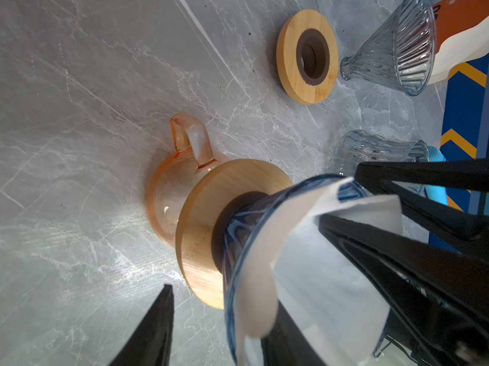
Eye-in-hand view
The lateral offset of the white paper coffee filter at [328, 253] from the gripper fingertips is 0.070 metres right.
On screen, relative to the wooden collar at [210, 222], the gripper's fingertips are lower.
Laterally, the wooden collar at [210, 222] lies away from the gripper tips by 0.003 metres left.
